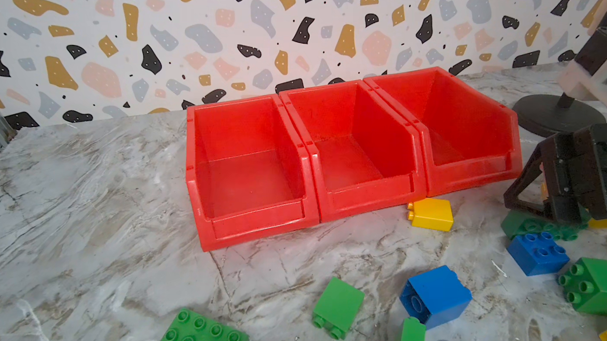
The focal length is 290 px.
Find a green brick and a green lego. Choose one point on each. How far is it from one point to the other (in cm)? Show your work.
Green brick: at (199, 340), depth ≈ 23.0 cm
Green lego: at (338, 306), depth ≈ 24.8 cm
Gap across the image ≈ 11.4 cm
Depth gap = 24.8 - 23.0 = 1.8 cm
Distance = √(gap across the image² + depth gap²) = √(11.4² + 1.8²) = 11.5 cm
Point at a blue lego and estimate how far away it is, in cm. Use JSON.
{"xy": [436, 297], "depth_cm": 23.3}
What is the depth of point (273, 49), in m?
0.53
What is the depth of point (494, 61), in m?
0.60
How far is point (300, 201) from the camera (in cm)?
29.4
